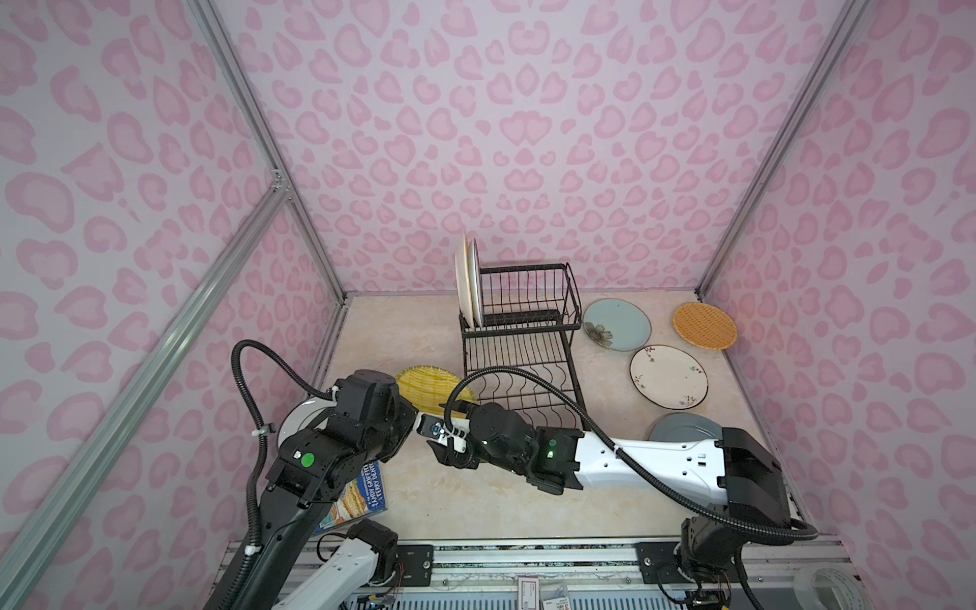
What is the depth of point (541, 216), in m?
1.060
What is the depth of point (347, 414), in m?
0.483
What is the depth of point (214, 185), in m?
0.748
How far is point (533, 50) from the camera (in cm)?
77.5
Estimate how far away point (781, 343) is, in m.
0.943
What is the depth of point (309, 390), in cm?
60.3
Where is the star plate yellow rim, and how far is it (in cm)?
(462, 262), 72.5 cm
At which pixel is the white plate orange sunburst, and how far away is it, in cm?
(478, 302), 92.7 cm
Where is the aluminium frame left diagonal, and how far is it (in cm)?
(127, 410), 53.6 cm
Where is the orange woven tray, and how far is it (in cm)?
(706, 326), 112.7 cm
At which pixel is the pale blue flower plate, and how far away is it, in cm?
(618, 325), 113.2 cm
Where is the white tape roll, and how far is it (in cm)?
(851, 598), 69.3 cm
